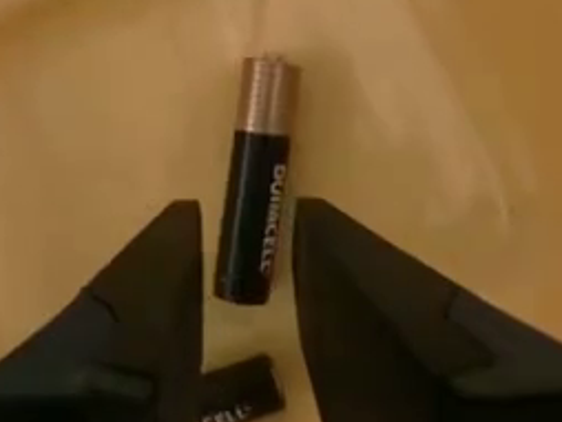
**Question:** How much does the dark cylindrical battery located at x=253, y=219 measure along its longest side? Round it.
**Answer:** 4 centimeters

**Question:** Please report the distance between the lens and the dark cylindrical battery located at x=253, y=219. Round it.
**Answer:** 12 centimeters

